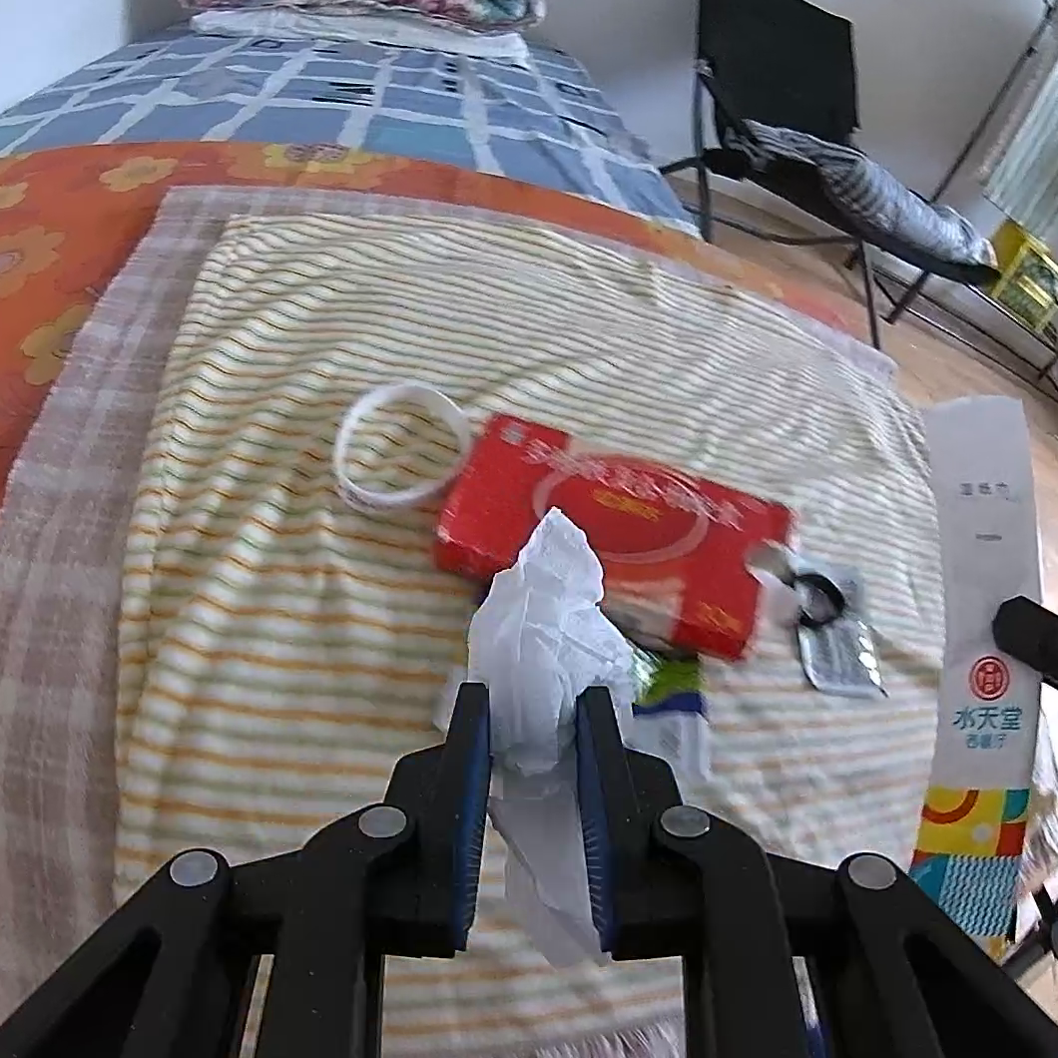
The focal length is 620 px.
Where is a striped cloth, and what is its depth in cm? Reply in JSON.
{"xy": [290, 632], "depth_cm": 21.3}
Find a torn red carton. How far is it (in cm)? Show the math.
Location: (674, 537)
Edge pixels: (453, 484), (760, 589)
Apparent span = √((760 - 453)² + (589 - 484)²) = 324 px
True span ≈ 13.6 cm
Distance = focal length · true span / apparent span = 620 · 13.6 / 324 = 26.0 cm
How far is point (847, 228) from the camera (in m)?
0.869
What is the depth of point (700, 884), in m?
0.067
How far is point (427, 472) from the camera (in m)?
0.269
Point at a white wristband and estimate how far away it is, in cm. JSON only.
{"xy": [374, 501], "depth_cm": 24.4}
